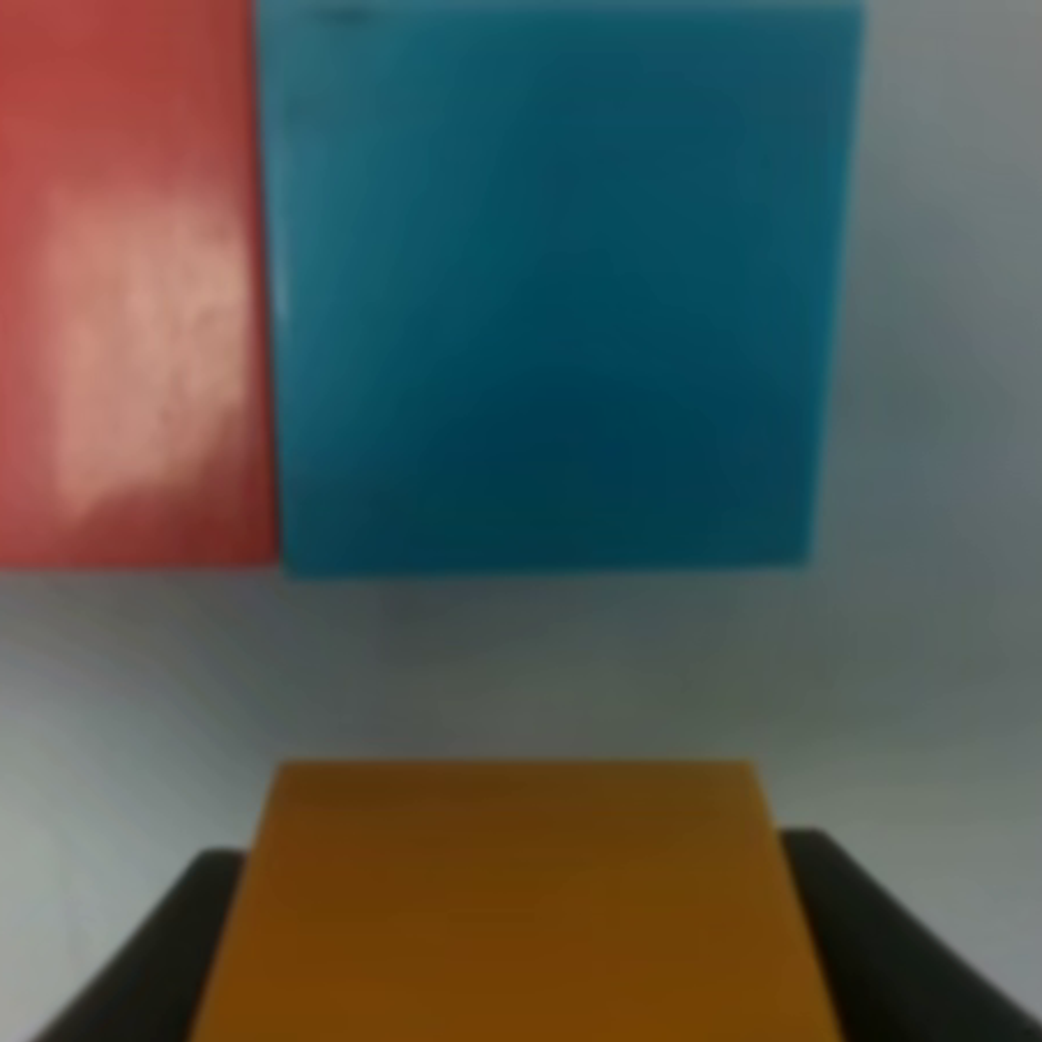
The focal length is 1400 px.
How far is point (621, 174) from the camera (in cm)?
9.4
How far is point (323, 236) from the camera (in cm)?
9.5
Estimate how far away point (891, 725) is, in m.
0.166
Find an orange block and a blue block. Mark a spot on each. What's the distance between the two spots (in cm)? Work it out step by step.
Orange block: pixel (457, 934), depth ≈ 10.5 cm
Blue block: pixel (554, 220), depth ≈ 9.5 cm
Difference in the image plane ≈ 5.1 cm
Depth difference = 10.5 - 9.5 = 1.0 cm
Straight-line distance = √(difference in the image plane² + depth difference²) = √(5.1² + 1.0²) = 5.2 cm
